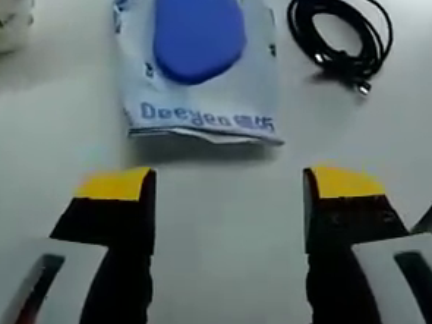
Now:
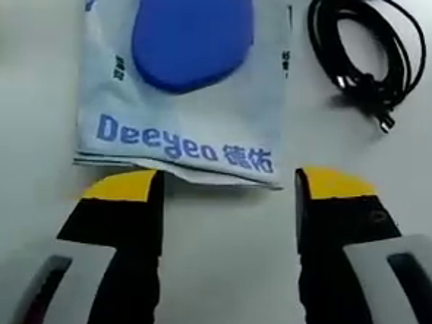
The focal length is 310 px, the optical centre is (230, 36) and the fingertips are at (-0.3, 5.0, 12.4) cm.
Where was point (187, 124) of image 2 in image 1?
[205, 103]
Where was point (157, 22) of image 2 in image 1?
[171, 35]
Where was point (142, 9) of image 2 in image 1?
[158, 27]
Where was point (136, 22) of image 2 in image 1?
[155, 37]
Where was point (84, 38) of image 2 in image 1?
[118, 53]
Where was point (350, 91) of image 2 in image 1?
[329, 66]
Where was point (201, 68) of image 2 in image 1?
[210, 63]
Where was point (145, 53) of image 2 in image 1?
[166, 57]
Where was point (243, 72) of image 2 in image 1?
[242, 63]
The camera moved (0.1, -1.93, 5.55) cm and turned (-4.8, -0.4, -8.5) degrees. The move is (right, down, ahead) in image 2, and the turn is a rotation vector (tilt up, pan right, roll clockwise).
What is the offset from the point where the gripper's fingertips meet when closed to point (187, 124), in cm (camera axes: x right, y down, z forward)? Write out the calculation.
In image 1: (205, 103)
Lens distortion: small
Without the rotation = (205, 103) rotated by (4.8, 0.4, 8.5) degrees = (200, 72)
Shift in y = 72 - 124 = -52 px
Pixels from centre = 72 - 36 = 36 px
Depth = (focal length * move down - pixels from centre * move ahead) / shift = (310 * (-1.93) - 36 * 5.55) / (-52) = (-598.3 - 199.8) / (-52) = -798.1 / (-52) = 15.3 cm
Right of the camera ~ -2.2 cm
Down from the camera ~ 4.5 cm
Offset = (right, down, depth) - fingertips = (-2.2, 4.5, 15.3) - (-0.3, 5.0, 12.4) = (-1.9, -0.5, 2.9) cm
Between the fingers? no
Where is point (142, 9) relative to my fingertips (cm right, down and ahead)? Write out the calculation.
In image 1: (158, 27)
Lens distortion: small
Without the rotation = (158, 27) rotated by (4.8, 0.4, 8.5) degrees = (164, -9)
Shift in x = 164 - 142 = 22 px
Pixels from centre = 164 - 230 = -66 px
Depth = (focal length * move right - pixels from centre * move ahead) / shift = (310 * 0.1 - (-66) * 5.55) / 22 = (31 - (-366.3)) / 22 = 397.3 / 22 = 18.1 cm
Right of the camera = (x - centre x) * depth / focal length = (142 - 230) * 18.1 / 310 = -5.1 cm
Down from the camera = (y - centre y) * depth / focal length = (9 - 36) * 18.1 / 310 = -1.6 cm
Offset = (right, down, depth) - fingertips = (-5.1, -1.6, 18.1) - (-0.3, 5.0, 12.4) = (-4.8, -6.6, 5.7) cm
Between the fingers? no
